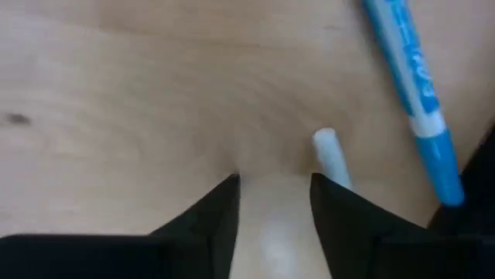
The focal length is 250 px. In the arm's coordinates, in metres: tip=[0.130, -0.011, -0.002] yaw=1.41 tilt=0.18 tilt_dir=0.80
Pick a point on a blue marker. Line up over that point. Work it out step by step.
Blue marker: at (414, 92)
Where the gripper would land: (267, 168)
Error right in the image ≈ 0.060 m
Error up in the image ≈ 0.036 m
Image right, in the arm's axes = (cos(yaw), sin(yaw)) = (cos(1.41), sin(1.41)) = (0.160, 0.987)
Image up, in the arm's axes = (-sin(yaw), cos(yaw)) = (-0.987, 0.160)
Move = error right * image right + error up * image up = 0.060 * (0.160, 0.987) + 0.036 * (-0.987, 0.160) = (-0.026, 0.065) m
Goal = tip + move = (0.130, -0.011) + (-0.026, 0.065) = (0.104, 0.054) m
Length of the move = sqrt((-0.026)^2 + 0.065^2) = 0.070 m
Lined up before moving (within 0.02 m)? 0.070 >= 0.02, so no
